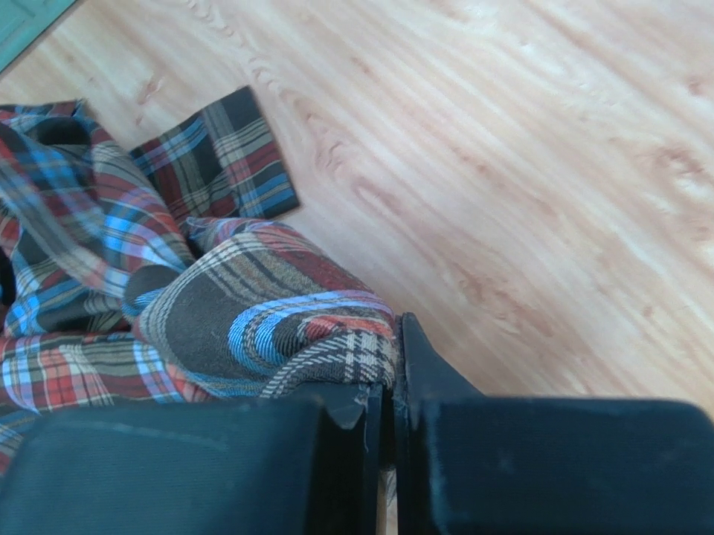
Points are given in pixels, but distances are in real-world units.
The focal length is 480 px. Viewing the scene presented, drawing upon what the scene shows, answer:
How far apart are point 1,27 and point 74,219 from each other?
292 mm

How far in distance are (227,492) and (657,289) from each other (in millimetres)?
408

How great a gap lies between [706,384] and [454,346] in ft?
0.627

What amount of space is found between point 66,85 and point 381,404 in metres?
0.570

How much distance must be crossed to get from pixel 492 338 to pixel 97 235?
1.017 ft

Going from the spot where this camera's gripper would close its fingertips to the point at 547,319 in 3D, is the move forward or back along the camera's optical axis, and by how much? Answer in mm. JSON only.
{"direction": "forward", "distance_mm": 223}

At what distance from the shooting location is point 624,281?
1.194 feet

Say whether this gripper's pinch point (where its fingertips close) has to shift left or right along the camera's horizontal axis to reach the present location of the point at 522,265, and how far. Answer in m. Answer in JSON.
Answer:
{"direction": "right", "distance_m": 0.125}

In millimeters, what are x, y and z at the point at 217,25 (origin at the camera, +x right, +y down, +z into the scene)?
(-138, -242, 489)

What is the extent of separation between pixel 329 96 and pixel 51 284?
283 millimetres

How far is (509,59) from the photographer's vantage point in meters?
0.416

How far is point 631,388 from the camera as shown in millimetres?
350

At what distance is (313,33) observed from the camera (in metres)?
0.464

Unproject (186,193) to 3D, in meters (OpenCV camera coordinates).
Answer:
(-0.158, -0.069, 0.462)

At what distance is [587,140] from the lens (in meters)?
0.389

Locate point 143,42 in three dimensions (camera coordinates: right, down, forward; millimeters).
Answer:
(-216, -230, 504)

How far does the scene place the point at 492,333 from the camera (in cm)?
38.0

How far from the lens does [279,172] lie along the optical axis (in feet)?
1.454

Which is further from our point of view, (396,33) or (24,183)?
(396,33)

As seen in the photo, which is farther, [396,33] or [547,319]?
[396,33]

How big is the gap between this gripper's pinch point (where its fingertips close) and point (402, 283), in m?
0.255

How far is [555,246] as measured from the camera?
0.380 m

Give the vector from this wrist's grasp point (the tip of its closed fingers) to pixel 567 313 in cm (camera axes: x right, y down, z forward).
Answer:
(15.6, 2.0, 22.1)

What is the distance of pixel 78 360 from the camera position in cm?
37.3

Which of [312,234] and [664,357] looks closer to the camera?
[664,357]
